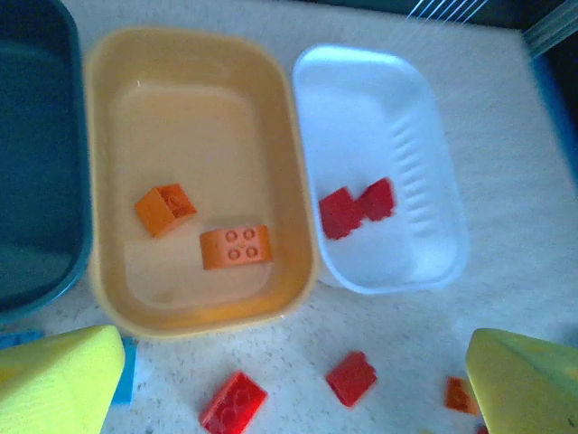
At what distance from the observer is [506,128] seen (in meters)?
0.52

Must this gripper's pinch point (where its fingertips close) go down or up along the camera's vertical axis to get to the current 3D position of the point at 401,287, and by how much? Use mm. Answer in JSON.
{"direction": "down", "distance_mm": 27}

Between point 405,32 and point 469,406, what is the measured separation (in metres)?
0.47

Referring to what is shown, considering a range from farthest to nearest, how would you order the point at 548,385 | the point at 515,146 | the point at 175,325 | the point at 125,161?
the point at 515,146 → the point at 125,161 → the point at 175,325 → the point at 548,385

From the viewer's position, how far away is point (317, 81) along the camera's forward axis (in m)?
0.38

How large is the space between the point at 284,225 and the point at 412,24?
38.4cm

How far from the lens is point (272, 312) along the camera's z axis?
263mm

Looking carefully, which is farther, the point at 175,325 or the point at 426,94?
the point at 426,94

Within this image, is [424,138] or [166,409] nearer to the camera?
[166,409]

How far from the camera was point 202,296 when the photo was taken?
0.30 metres

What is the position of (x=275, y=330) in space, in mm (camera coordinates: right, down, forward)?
(-12, 104, 322)

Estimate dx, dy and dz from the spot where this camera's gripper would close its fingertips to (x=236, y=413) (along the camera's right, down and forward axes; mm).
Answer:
(-42, 119, 178)

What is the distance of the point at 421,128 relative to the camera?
0.39 m

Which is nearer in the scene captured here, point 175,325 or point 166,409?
point 175,325

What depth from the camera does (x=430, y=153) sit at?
0.38 m

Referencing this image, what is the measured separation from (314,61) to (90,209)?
0.808ft

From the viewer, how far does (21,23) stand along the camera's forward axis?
0.909ft

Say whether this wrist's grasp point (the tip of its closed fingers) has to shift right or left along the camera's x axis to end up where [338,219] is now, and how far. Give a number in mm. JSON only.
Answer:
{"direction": "right", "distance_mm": 46}

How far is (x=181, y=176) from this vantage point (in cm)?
32.4

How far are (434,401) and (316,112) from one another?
1.092 ft

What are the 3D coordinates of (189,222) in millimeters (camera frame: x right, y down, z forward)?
(-90, 6, 316)

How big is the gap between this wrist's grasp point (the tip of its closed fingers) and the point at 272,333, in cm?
23.9

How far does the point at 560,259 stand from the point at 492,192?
0.462 ft

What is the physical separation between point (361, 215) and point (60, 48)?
30.3 cm

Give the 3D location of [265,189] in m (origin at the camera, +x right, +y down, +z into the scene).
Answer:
(-0.023, -0.027, 0.349)

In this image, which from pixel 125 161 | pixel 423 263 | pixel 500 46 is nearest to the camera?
pixel 125 161

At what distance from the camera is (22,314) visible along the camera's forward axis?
20.1cm
